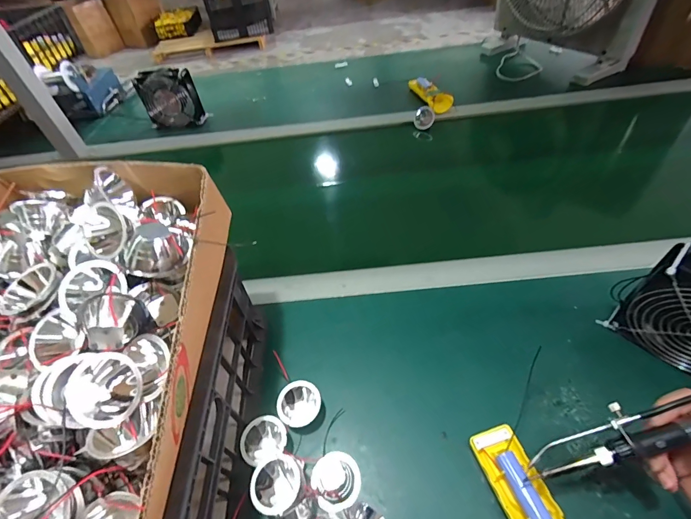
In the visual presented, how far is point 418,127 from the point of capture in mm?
753

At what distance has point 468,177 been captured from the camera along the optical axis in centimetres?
132.6

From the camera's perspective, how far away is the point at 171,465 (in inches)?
9.59

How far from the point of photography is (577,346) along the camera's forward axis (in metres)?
0.413

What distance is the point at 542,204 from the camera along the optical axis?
1.143 m

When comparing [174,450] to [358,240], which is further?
[358,240]

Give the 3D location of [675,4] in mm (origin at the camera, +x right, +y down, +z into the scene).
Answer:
(700, -540, 744)

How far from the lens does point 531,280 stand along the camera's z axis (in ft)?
1.548

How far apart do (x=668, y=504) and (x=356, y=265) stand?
0.842 meters

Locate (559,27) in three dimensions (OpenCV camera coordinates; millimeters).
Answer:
(494, -535, 811)

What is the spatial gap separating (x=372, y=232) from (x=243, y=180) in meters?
0.402

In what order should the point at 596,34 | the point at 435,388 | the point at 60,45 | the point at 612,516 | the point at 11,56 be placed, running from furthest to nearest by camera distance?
the point at 60,45, the point at 596,34, the point at 11,56, the point at 435,388, the point at 612,516

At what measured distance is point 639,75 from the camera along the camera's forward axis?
82.3cm

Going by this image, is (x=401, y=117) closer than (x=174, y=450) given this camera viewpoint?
No

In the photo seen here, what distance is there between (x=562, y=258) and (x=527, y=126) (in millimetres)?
661

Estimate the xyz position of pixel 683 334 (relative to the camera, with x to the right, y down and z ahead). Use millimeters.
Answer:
(336, 74, 356)

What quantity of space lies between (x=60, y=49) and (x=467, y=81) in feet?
3.720

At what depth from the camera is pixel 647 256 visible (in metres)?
0.455

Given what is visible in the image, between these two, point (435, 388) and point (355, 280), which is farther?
point (355, 280)

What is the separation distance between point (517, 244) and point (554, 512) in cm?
118.6

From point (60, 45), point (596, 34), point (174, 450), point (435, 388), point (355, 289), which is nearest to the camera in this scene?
point (174, 450)

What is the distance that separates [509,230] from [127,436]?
4.450 ft

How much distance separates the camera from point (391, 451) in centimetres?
36.8
